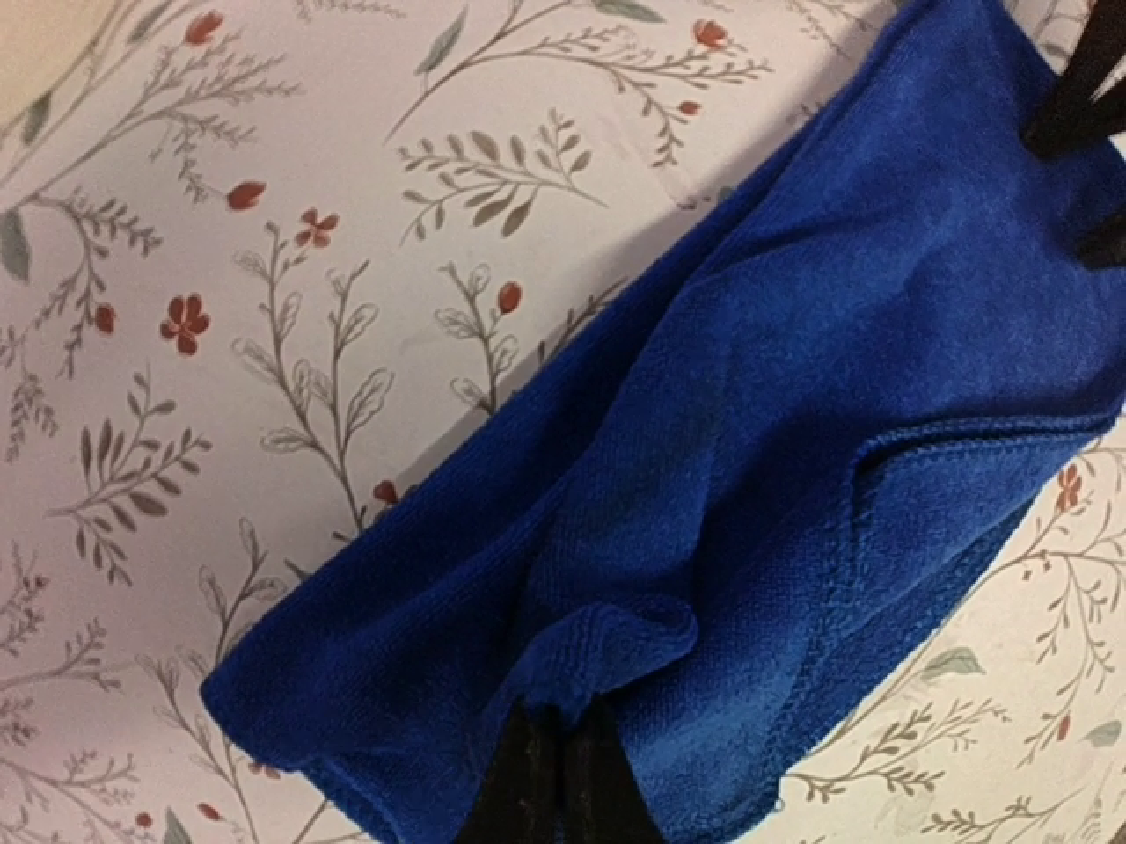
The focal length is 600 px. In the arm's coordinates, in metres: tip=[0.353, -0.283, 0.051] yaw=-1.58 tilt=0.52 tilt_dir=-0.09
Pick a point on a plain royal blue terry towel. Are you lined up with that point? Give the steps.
Plain royal blue terry towel: at (716, 519)
Spot straight below the gripper: (552, 638)
Offset right in the picture ≈ 0.038 m
Offset up in the picture ≈ 0.030 m
Picture right, in the arm's axes = (cos(yaw), sin(yaw)) = (cos(-1.58), sin(-1.58)) = (-0.009, -1.000)
Picture up, in the arm's axes = (-sin(yaw), cos(yaw)) = (1.000, -0.009)
Move = offset right × picture right + offset up × picture up = 0.038 × (-0.009, -1.000) + 0.030 × (1.000, -0.009) = (0.030, -0.038) m
Goal = tip + move = (0.353, -0.283) + (0.030, -0.038) = (0.383, -0.321) m
Length of the move = √(0.030² + (-0.038)²) = 0.048 m
Lined up (within 0.02 m)? 0.048 ≥ 0.02, so no
